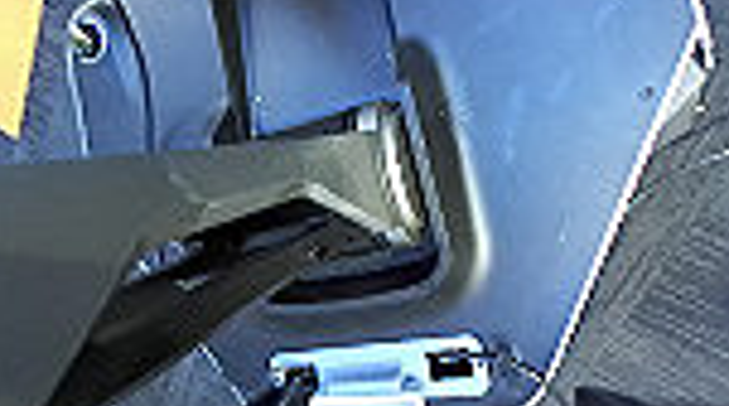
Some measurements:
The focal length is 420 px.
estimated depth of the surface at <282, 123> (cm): 46.0
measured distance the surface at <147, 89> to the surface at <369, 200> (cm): 35.8
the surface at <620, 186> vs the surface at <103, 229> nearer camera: surface at <103, 229>
